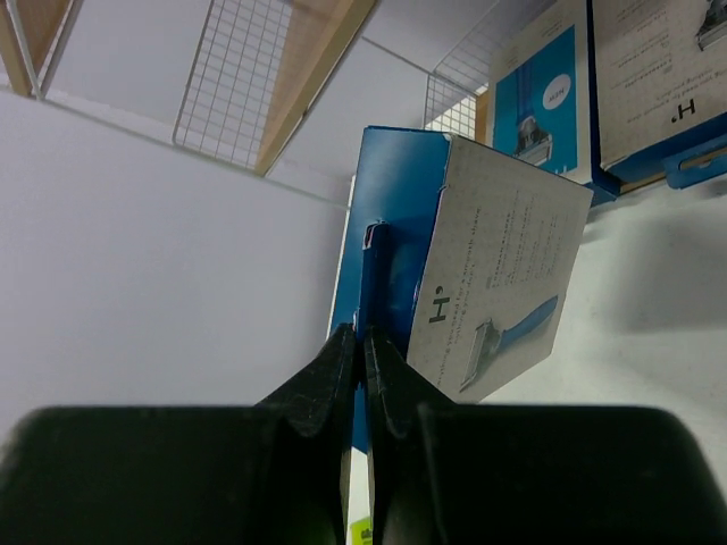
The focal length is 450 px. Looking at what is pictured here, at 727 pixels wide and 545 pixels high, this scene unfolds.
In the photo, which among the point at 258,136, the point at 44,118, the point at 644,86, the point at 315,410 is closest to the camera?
the point at 315,410

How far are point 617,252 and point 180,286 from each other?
64.9cm

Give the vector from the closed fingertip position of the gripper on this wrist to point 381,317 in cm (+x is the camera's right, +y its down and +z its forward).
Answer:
(0.9, -0.4, -0.9)

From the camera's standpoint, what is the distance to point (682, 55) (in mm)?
271

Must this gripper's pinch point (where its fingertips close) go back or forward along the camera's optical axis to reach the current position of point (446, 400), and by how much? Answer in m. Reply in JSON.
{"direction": "back", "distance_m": 0.066}

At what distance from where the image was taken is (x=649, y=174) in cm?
30.4

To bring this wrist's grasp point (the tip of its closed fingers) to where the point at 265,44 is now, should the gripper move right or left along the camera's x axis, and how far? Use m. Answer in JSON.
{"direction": "left", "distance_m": 0.088}

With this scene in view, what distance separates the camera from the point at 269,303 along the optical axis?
817mm

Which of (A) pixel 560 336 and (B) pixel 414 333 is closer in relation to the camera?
(B) pixel 414 333

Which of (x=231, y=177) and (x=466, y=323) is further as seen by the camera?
(x=231, y=177)

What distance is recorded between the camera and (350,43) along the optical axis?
0.765 ft

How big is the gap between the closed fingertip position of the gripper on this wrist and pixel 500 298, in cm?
6.8

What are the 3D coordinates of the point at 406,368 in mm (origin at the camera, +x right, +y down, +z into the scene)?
(10, 22, 101)

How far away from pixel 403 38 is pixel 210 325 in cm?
53.9

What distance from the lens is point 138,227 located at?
0.729 m

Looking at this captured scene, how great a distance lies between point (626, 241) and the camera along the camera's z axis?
0.327 m

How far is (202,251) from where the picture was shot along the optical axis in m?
0.772

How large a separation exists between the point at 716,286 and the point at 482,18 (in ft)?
1.051

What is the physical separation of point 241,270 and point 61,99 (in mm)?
389

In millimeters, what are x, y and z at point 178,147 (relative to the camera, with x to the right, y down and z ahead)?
(-144, -98, 351)

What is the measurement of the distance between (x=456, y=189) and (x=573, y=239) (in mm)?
135

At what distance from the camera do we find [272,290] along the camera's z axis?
0.823m

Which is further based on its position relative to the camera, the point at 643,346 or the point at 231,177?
the point at 231,177

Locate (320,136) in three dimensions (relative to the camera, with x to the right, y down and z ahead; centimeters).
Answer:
(-6.8, -22.8, 75.8)

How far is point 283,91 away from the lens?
0.345 meters

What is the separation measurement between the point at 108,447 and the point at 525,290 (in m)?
0.193

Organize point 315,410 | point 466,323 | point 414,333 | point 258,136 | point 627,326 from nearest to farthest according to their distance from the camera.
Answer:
point 315,410 → point 414,333 → point 466,323 → point 627,326 → point 258,136
